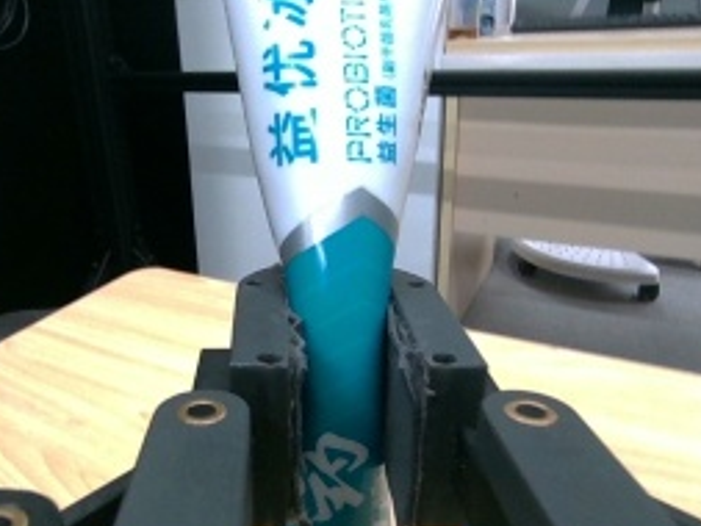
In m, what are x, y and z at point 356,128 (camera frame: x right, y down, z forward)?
(0.001, -0.020, 0.089)

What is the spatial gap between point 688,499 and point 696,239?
45.42 inches

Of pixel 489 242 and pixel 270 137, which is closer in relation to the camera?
pixel 270 137

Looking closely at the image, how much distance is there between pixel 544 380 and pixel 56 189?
4.579 feet

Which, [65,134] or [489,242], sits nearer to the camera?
[65,134]

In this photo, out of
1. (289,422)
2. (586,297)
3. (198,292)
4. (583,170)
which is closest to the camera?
(289,422)

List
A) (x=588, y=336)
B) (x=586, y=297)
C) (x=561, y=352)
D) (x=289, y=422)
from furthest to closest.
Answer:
(x=586, y=297) > (x=588, y=336) > (x=561, y=352) > (x=289, y=422)

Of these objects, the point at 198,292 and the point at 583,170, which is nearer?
the point at 198,292

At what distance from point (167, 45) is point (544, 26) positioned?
0.929 m

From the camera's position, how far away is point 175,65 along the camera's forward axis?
150.5cm

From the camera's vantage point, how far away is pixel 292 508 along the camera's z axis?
8.2 cm

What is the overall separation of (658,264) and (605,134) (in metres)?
1.005

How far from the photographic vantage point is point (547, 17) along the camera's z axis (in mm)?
1706

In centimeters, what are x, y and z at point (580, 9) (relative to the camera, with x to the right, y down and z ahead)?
(61.0, -68.1, 171.6)

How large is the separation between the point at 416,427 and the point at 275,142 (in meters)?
0.045

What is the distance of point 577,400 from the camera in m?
0.374

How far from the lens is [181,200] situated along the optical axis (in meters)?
1.636

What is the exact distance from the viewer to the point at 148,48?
1.434 metres

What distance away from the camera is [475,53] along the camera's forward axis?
1.270 meters

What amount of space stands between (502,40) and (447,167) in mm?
300

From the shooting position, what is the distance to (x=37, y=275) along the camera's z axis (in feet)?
4.821

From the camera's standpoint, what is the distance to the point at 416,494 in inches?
3.17

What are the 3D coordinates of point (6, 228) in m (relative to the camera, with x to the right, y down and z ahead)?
(-0.823, -0.084, 1.357)
